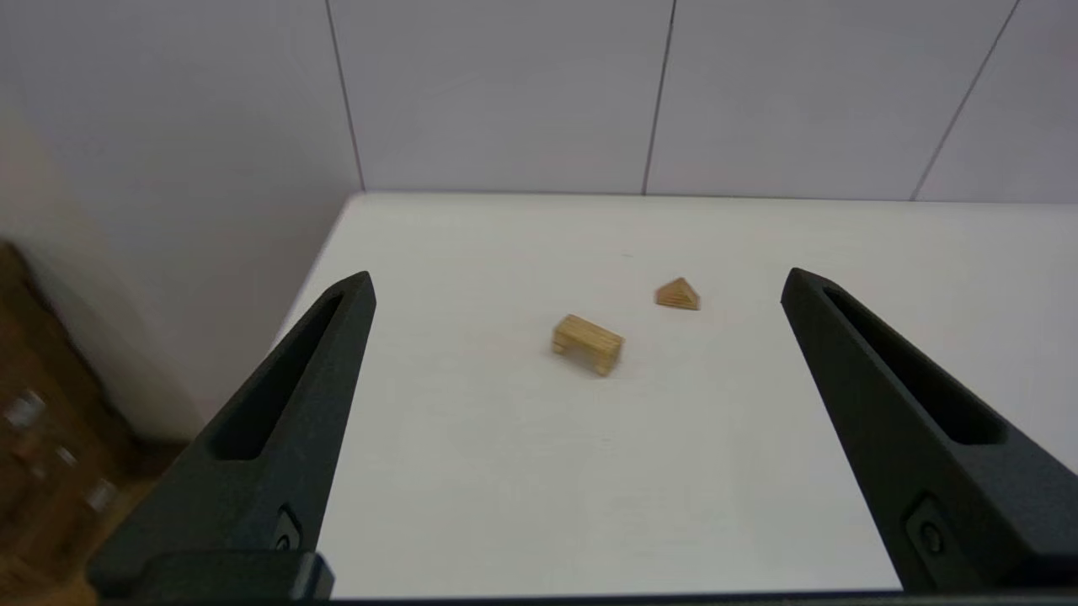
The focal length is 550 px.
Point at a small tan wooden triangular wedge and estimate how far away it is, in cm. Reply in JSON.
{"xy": [680, 294], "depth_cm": 58.6}
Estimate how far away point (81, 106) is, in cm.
67.4
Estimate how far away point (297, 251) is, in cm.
82.9
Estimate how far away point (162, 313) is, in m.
0.927
